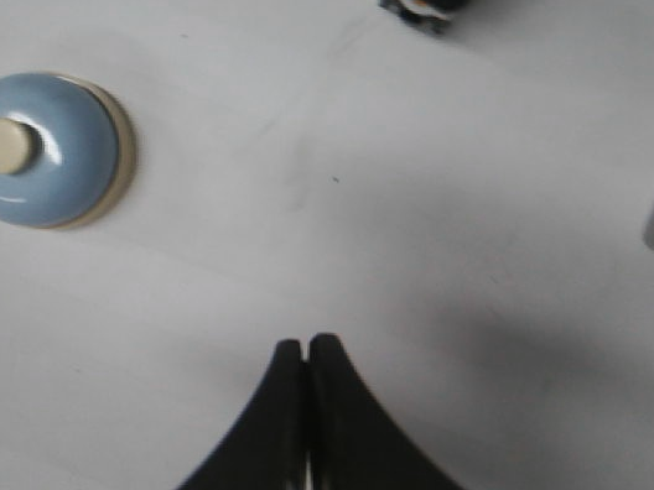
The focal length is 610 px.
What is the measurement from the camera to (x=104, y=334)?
25.5 cm

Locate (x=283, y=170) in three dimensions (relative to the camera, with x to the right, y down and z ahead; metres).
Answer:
(-0.018, -0.031, 0.250)

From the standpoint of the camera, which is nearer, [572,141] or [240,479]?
[240,479]

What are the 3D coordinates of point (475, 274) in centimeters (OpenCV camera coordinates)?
(6.1, 1.2, 25.6)

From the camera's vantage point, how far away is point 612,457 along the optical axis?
264 mm

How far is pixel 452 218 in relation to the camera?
0.25m

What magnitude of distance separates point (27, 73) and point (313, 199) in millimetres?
118

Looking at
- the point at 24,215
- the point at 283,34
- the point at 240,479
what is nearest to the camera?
the point at 240,479

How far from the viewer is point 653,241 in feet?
0.82

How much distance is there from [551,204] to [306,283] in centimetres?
10.5

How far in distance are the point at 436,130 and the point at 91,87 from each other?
14.0 centimetres

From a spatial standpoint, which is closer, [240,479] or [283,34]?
[240,479]

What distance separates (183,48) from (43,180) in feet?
0.25

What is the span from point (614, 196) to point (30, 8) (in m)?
0.25

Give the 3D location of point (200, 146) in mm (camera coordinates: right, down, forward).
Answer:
(-52, -41, 248)

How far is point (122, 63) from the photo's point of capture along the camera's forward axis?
245 mm

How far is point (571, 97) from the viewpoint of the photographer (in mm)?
249

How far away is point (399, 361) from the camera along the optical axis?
0.26 meters

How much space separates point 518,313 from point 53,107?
0.648ft

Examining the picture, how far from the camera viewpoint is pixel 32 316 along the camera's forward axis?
254 mm

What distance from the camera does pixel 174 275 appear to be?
25.3cm

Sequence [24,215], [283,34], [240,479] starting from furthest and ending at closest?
[283,34] > [24,215] > [240,479]

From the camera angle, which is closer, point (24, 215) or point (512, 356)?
point (24, 215)
